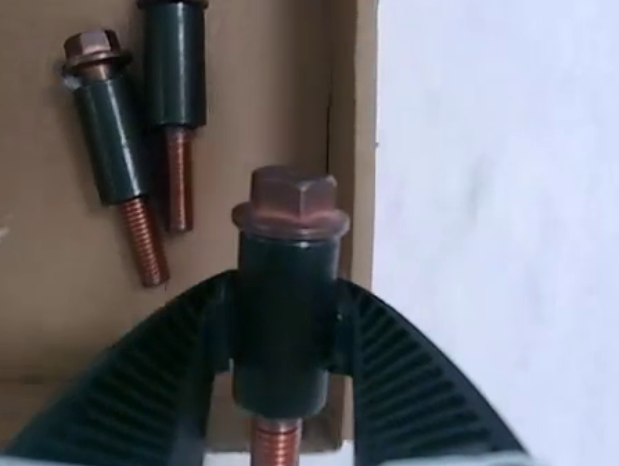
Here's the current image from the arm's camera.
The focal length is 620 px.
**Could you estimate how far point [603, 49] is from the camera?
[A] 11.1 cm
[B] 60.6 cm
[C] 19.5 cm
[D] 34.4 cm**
[C] 19.5 cm

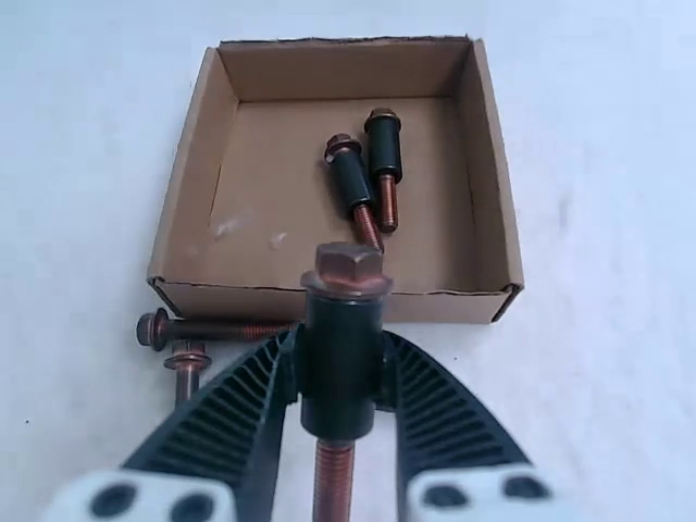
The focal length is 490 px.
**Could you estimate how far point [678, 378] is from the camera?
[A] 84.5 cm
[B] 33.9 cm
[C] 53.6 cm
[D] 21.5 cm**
[D] 21.5 cm

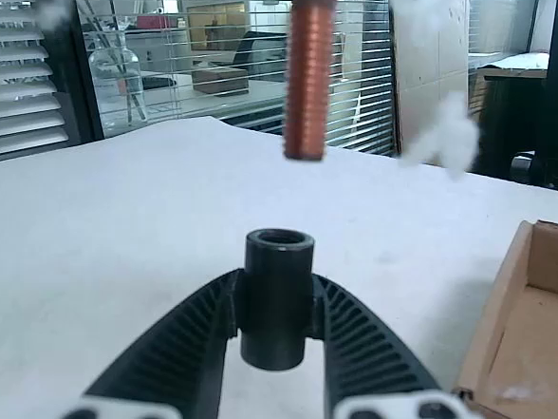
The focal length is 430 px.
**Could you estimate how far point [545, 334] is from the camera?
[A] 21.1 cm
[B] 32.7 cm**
[A] 21.1 cm

